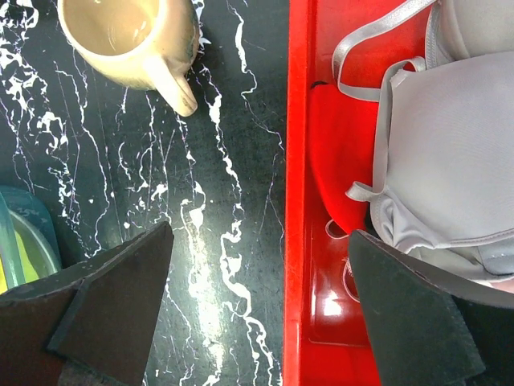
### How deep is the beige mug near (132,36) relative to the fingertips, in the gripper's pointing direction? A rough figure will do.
Still 0.23 m.

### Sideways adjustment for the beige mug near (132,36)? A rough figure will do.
Around 0.12 m left.

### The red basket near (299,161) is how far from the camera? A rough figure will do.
The red basket near (299,161) sits about 0.23 m away.

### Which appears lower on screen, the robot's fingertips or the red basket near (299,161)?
In the photo, the robot's fingertips appear lower than the red basket near (299,161).

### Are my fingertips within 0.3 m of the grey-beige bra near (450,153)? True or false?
True

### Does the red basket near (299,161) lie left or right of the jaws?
Right, I think.

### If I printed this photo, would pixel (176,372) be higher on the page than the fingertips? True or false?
False.

